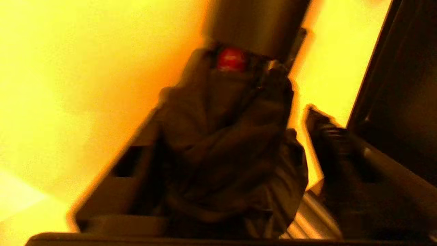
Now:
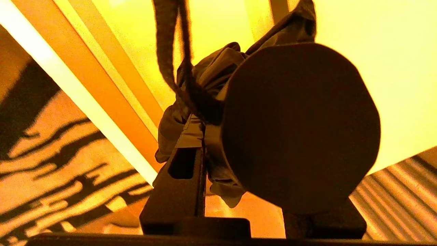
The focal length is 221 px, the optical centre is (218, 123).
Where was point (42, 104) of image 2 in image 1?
out of view
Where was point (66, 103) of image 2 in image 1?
out of view
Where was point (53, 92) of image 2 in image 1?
out of view
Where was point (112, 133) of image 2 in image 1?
out of view
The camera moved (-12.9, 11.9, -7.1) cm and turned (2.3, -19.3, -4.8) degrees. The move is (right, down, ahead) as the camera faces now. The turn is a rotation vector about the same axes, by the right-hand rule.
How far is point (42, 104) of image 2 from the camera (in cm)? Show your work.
Match in image 1: out of view, so can't triangulate
Estimated depth ≈ 59.0 cm
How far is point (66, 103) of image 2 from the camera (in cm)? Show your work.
Match in image 1: out of view, so can't triangulate
Estimated depth ≈ 60.6 cm
